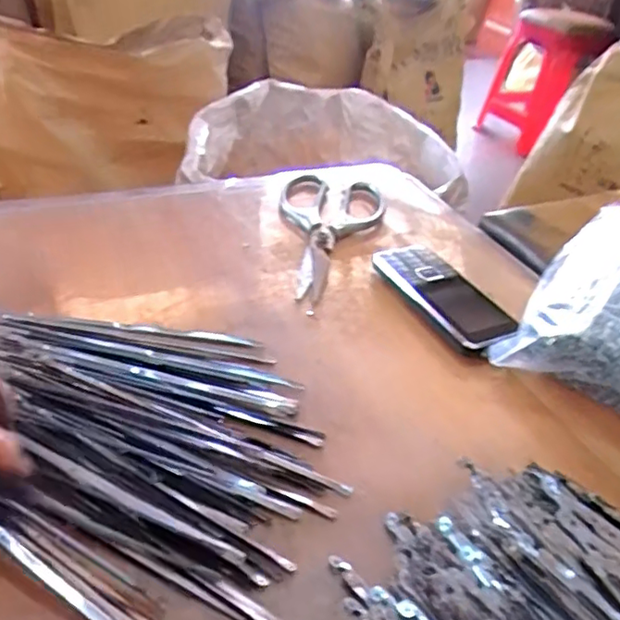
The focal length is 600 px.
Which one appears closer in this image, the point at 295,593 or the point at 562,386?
the point at 295,593

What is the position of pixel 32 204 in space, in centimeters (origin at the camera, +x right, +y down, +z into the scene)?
(-22.8, -8.6, 49.5)

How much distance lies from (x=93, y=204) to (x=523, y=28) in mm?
2593

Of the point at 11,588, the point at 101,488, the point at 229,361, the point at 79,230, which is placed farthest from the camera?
the point at 79,230

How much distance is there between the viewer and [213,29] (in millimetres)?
989

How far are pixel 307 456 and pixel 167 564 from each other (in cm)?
9.5

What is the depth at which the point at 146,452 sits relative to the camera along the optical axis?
30.5 centimetres

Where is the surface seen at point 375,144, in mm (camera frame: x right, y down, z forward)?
(98, -249, 906)

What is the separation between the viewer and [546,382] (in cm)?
40.0

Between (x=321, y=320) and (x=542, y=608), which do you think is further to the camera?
(x=321, y=320)

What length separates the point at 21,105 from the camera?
2.547 ft

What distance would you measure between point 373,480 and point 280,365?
0.102m

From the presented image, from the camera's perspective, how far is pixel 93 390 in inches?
12.93

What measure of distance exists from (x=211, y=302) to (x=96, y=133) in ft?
1.677

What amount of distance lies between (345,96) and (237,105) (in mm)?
179

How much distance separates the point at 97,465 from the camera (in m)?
0.296

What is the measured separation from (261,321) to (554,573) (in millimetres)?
246

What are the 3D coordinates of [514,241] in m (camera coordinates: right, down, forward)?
(0.185, -0.062, 0.542)

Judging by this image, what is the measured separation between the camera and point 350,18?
81.74 inches

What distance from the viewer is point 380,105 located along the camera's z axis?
35.01 inches

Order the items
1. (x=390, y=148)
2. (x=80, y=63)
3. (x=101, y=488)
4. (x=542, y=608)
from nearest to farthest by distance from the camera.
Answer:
(x=542, y=608)
(x=101, y=488)
(x=80, y=63)
(x=390, y=148)

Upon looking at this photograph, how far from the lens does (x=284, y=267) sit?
0.473 m

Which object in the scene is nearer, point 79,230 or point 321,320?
point 321,320
